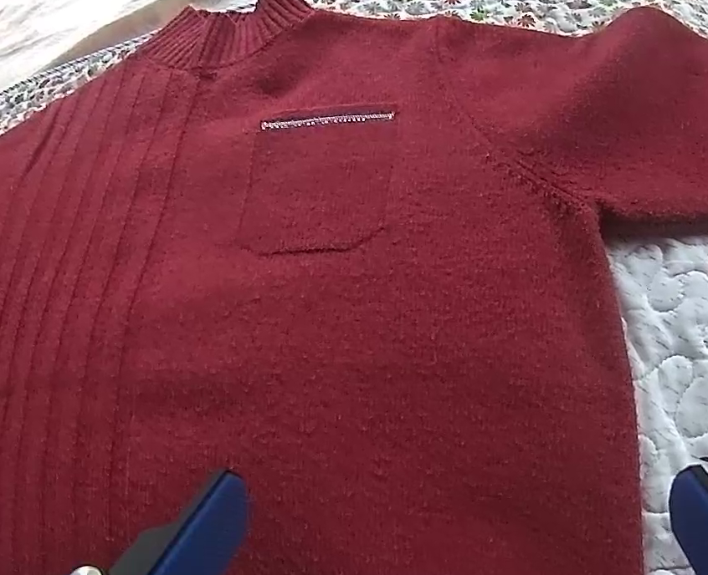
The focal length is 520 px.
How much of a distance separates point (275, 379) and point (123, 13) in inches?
18.28

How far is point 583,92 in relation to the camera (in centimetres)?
26.9

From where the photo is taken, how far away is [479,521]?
0.197m

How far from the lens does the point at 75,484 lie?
0.230 m

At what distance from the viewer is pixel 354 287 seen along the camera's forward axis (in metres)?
0.255

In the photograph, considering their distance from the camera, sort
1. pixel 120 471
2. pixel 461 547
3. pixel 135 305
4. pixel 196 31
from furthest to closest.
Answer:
pixel 196 31
pixel 135 305
pixel 120 471
pixel 461 547

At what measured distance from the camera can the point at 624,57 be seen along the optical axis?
26.7 centimetres

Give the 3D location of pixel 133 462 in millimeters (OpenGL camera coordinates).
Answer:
(-114, -83, -231)

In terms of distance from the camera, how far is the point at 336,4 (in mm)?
380

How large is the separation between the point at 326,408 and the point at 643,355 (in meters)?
0.155

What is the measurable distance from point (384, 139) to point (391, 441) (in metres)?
0.175

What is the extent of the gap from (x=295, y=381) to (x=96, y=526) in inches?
5.22

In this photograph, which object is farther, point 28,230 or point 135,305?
point 28,230

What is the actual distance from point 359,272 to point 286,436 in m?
0.088

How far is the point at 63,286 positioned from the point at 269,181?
0.149m

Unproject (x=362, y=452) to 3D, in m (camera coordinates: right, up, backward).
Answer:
(0.002, -0.072, -0.217)

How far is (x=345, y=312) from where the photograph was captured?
24.9 centimetres

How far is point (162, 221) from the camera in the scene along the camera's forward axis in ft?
1.001

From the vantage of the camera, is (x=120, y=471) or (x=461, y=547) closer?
(x=461, y=547)

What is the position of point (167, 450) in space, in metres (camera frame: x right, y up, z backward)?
(-0.094, -0.076, -0.231)

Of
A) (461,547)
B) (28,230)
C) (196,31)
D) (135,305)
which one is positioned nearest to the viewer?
(461,547)

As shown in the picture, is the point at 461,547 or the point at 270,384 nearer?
the point at 461,547

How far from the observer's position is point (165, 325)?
0.263 m
